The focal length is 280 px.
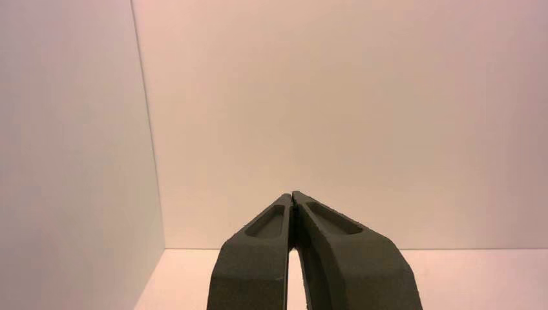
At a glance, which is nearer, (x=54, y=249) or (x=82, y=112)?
(x=54, y=249)

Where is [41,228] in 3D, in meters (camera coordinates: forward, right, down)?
(0.329, -0.276, 0.087)

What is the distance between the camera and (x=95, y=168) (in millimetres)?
418

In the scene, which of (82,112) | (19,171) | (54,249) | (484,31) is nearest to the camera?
(19,171)

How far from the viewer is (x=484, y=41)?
1.650 ft

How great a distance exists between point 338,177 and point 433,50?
0.975 feet

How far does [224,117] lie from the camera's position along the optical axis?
559 mm

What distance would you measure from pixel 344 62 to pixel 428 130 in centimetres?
21.9

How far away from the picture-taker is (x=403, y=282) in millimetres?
70

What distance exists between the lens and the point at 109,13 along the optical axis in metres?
0.439

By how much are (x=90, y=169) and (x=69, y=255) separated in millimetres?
120

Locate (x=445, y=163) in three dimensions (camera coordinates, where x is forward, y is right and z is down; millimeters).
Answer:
(579, 359, 14)

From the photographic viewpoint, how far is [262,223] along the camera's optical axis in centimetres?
9.9

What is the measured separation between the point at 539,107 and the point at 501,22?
0.614ft

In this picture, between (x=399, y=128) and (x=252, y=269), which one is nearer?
(x=252, y=269)

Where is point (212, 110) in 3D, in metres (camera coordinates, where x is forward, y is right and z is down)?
(0.555, -0.119, -0.090)

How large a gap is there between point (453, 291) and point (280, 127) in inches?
18.95

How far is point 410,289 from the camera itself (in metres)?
0.070

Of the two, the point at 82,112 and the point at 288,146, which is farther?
the point at 288,146

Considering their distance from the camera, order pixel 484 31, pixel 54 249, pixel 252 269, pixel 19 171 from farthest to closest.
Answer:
pixel 484 31, pixel 54 249, pixel 19 171, pixel 252 269

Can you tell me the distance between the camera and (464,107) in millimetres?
541

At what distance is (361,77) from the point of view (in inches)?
20.76

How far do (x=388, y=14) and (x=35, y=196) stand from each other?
59.1 centimetres
